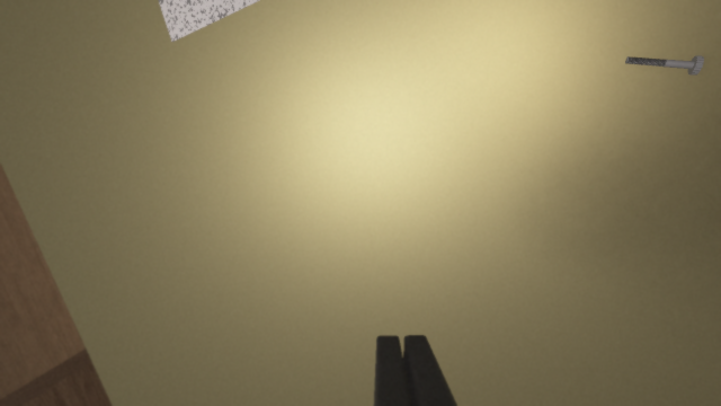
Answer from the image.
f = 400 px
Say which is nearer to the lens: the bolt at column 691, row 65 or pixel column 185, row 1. the bolt at column 691, row 65
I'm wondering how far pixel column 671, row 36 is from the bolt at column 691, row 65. 1.4 cm
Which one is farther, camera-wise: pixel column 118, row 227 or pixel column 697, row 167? pixel column 118, row 227
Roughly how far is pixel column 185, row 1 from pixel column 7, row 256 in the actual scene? 246.2 cm
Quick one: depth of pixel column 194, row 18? 23.8 cm
